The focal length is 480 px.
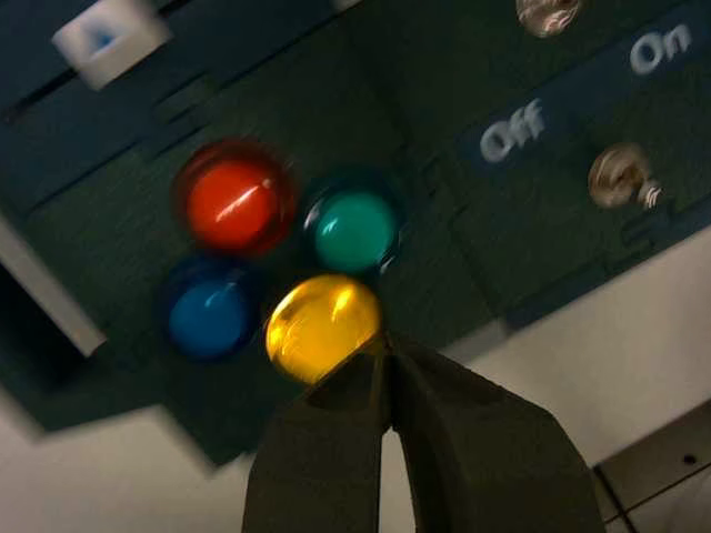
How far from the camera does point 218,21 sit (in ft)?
0.398

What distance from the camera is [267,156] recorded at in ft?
0.434

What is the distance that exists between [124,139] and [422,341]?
0.346 feet

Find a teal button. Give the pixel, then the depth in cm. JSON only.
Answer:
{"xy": [353, 230], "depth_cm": 13.6}

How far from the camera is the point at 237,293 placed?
13.7cm

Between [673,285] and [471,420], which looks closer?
[471,420]

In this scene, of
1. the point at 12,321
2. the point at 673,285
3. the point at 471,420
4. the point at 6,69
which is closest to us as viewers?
the point at 471,420

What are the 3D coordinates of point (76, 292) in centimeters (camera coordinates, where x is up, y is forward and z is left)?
(-0.8, 14.1, 8.2)

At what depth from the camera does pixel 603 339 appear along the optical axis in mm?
263

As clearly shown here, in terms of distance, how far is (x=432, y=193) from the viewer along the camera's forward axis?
141mm

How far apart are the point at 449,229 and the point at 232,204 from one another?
6.3 cm

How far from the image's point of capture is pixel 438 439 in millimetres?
84

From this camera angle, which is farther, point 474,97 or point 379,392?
point 474,97

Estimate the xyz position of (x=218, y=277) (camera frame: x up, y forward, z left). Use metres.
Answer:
(-0.003, 0.137, 0.039)

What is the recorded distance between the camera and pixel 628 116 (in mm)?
139

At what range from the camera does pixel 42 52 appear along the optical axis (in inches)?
4.70

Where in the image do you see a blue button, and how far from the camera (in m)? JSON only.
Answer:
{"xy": [209, 317], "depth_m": 0.138}

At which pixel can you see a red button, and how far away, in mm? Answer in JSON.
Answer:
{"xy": [233, 207], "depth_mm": 131}

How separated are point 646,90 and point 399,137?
0.238 feet

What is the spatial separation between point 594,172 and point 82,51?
14.4 centimetres
